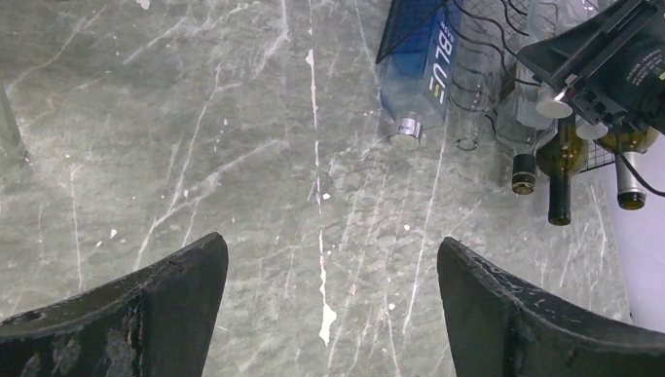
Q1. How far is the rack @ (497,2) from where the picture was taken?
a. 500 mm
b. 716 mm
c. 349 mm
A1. b

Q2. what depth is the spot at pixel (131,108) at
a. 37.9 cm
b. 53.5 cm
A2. a

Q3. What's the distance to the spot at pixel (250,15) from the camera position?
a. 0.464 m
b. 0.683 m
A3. a

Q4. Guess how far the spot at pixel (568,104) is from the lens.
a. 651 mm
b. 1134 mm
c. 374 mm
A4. c

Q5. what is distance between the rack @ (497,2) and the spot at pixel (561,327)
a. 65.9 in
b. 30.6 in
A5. b

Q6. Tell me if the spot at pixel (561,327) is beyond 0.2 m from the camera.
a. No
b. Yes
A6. a

